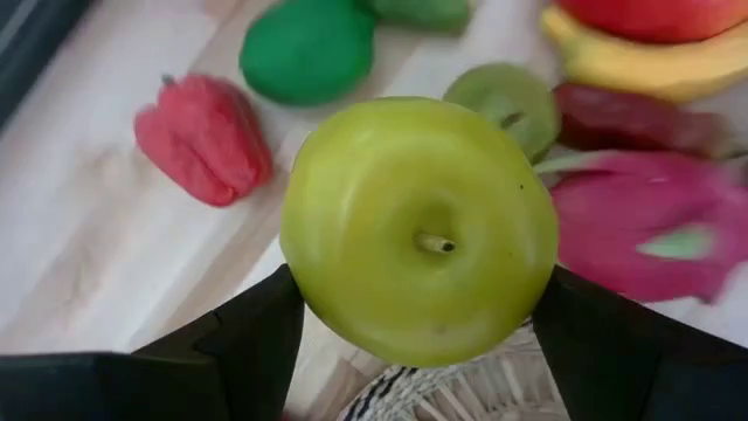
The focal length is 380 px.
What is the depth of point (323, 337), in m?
0.278
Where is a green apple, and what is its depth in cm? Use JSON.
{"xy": [418, 228], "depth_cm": 8.6}
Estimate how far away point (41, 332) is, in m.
0.296
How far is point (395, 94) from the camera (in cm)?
27.5
